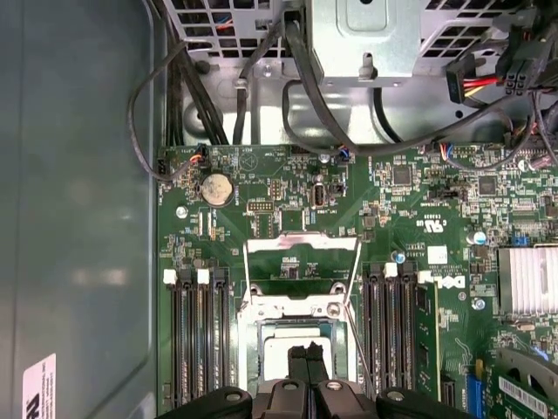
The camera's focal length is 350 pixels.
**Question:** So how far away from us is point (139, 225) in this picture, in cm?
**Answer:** Around 20.7 cm

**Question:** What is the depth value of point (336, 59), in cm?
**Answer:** Around 15.0 cm

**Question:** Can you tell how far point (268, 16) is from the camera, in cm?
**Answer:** Around 19.2 cm

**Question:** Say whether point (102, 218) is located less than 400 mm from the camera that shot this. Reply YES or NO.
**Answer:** YES

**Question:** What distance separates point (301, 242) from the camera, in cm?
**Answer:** Around 22.3 cm

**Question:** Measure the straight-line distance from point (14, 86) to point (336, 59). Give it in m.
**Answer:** Around 0.120 m

